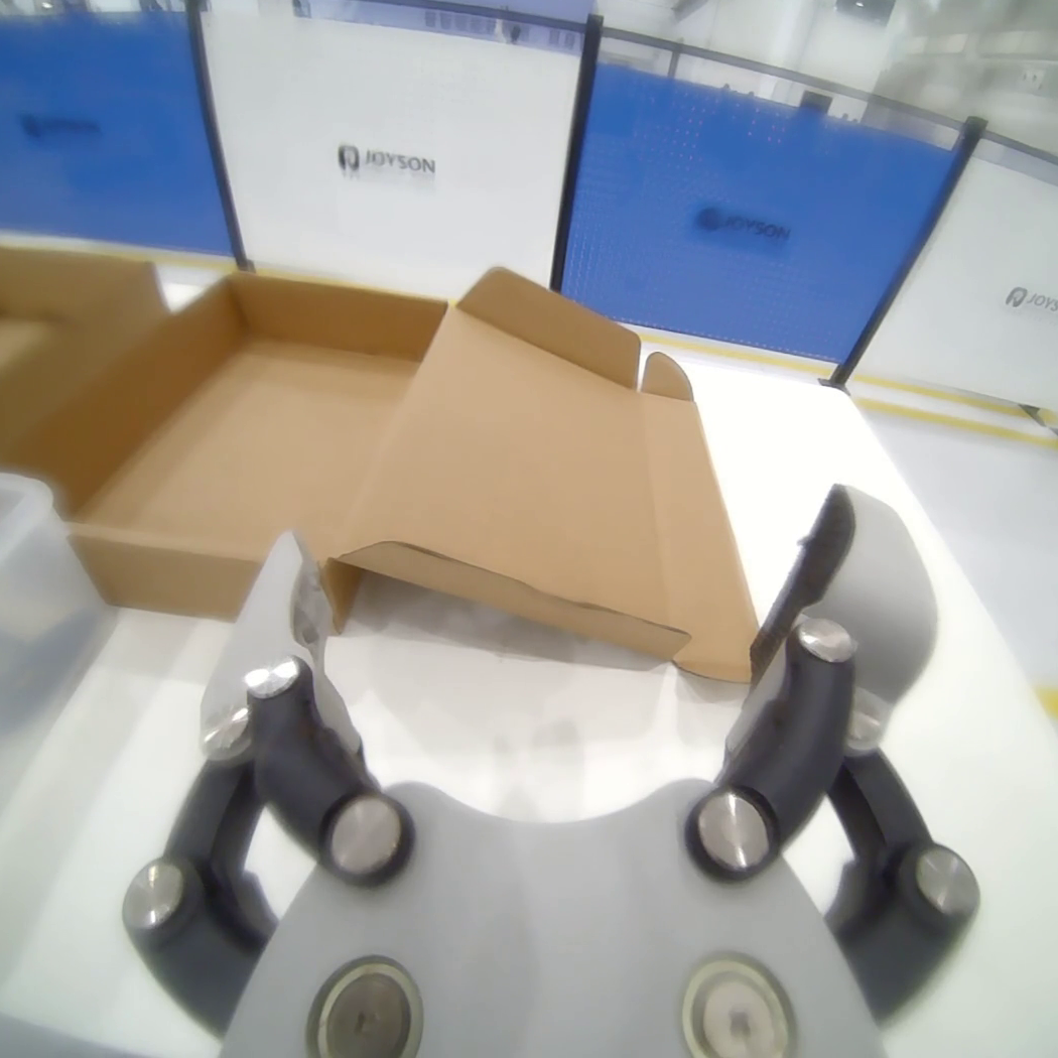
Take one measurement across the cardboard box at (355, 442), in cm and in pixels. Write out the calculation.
Real size ~ 48.4 cm
Opposite edges: (64, 407), (716, 487)
Size in pixels = sqrt((716 - 64)**2 + (487 - 407)**2) = 657 px
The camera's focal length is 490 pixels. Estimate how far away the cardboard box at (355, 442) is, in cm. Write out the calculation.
Depth = focal length * real size / size in pixels = 490 * 48.4 / 657 = 36.1 cm
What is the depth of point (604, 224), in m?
2.04
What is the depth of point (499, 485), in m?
0.32
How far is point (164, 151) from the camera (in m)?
1.95
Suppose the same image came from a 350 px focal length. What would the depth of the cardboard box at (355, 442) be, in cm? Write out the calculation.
Depth = focal length * real size / size in pixels = 350 * 48.4 / 657 = 25.8 cm
